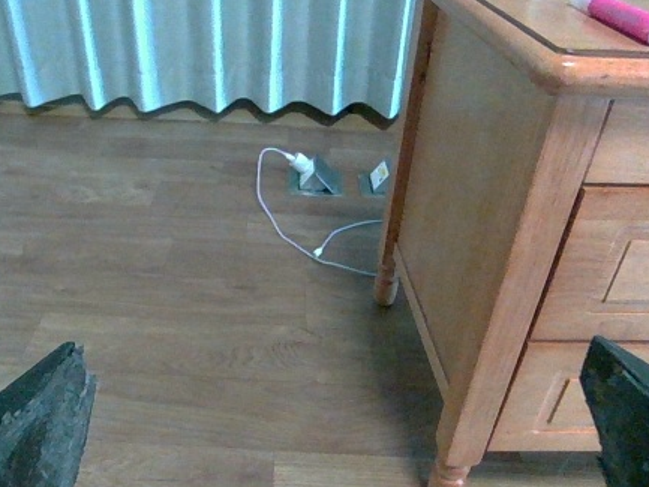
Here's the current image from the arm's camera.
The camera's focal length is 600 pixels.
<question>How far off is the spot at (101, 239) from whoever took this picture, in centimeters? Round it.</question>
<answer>108</answer>
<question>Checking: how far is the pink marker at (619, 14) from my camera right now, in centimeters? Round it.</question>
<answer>43</answer>
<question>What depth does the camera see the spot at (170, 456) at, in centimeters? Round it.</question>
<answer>71</answer>
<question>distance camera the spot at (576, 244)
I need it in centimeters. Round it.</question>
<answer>47</answer>
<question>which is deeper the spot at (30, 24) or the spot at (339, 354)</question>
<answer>spot at (30, 24)</answer>
